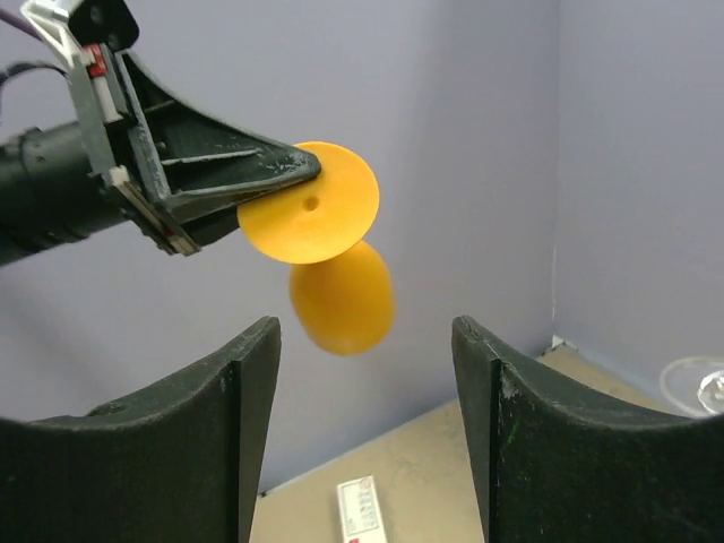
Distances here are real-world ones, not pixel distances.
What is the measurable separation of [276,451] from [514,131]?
2.215ft

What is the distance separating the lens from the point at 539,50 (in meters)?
0.723

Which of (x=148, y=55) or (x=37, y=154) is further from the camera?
(x=148, y=55)

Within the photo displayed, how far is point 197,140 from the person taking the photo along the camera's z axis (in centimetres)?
23.6

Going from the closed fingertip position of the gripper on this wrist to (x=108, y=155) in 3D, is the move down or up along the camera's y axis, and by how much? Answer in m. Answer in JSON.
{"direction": "up", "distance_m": 0.071}

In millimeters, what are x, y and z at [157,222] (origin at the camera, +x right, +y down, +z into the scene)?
(-106, -28, 221)

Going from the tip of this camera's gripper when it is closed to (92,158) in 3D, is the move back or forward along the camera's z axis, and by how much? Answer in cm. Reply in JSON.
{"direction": "forward", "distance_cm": 4.9}

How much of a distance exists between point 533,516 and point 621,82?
2.464ft

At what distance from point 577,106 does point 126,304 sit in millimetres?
754

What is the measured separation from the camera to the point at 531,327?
93.0 centimetres

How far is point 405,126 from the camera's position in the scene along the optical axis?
66.7 centimetres

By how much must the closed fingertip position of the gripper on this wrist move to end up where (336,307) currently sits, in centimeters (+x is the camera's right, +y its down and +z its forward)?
(-2.1, 0.4, 15.4)

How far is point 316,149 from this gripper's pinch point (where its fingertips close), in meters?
0.132

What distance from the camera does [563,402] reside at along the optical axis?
77 millimetres

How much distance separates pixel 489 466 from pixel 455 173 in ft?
2.208

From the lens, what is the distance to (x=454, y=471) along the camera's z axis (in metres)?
0.685

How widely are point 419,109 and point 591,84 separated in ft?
0.935

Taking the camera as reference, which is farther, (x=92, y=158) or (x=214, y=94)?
(x=214, y=94)

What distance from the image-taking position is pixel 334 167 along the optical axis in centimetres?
24.1

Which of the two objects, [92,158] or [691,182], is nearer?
[92,158]

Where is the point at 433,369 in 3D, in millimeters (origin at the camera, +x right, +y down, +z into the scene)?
(122, 174, 842)

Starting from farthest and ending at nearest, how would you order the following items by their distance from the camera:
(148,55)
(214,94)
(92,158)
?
(214,94) > (148,55) > (92,158)

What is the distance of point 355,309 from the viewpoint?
306 millimetres

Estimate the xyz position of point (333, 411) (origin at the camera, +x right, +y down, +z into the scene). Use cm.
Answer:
(-6.3, 23.2, 77.0)

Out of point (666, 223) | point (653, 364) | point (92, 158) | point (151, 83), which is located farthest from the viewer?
point (653, 364)

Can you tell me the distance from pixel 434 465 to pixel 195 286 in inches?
17.89

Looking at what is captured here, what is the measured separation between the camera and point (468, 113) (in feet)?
2.315
